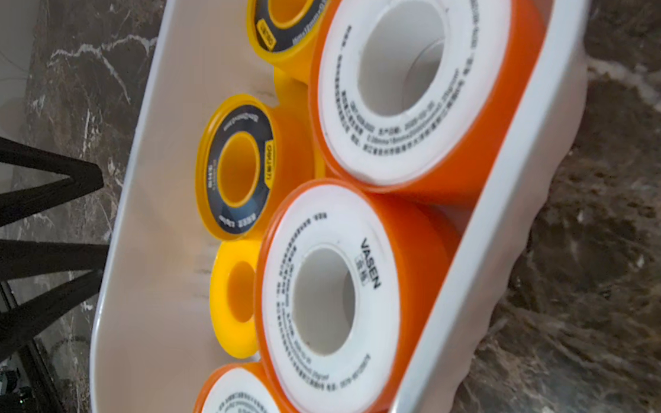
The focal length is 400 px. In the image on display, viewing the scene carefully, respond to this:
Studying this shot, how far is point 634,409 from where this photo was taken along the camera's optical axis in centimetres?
10.2

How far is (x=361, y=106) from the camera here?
4.89 inches

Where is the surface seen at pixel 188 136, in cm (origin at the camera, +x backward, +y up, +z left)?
(-20.8, 2.9, 6.4)

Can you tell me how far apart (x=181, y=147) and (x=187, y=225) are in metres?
0.037

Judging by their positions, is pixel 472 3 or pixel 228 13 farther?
pixel 228 13

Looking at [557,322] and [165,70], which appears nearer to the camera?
[557,322]

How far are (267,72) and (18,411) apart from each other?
0.449m

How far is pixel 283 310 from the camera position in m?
0.142

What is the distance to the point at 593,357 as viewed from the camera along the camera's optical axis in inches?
4.38

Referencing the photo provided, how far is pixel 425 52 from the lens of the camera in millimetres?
120

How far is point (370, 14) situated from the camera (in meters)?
0.126

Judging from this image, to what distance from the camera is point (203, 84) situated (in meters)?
0.201

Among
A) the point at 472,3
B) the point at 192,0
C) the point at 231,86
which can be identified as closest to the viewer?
the point at 472,3

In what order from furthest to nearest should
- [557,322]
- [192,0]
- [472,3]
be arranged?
[192,0]
[557,322]
[472,3]

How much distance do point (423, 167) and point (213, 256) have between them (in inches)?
6.04

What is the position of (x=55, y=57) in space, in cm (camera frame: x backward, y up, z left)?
(-52.5, 14.9, 29.4)

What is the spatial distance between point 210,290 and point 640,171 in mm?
197

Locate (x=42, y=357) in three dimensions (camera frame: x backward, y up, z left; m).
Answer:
(-0.489, -0.157, 0.306)

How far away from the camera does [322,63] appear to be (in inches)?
5.51

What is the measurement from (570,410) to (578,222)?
59mm

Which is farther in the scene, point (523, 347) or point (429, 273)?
point (523, 347)

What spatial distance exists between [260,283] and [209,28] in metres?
0.108

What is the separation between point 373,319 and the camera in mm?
108
